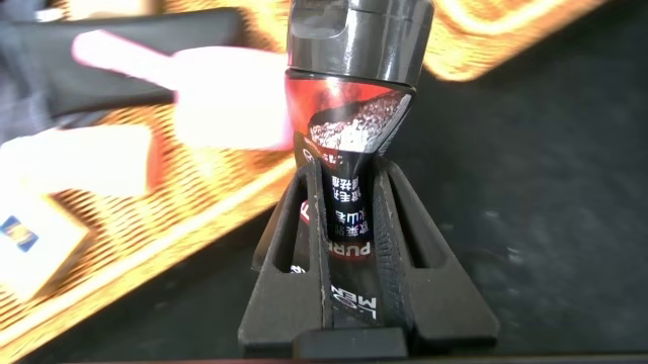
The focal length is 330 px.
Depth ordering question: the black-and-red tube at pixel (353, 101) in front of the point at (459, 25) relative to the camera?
Yes
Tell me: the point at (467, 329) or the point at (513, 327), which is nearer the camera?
point at (467, 329)
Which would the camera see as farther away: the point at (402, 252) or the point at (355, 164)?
point at (355, 164)
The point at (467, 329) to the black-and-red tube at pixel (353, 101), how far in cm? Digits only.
6.2
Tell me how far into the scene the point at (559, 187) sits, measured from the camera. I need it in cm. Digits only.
25.7
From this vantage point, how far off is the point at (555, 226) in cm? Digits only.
25.1
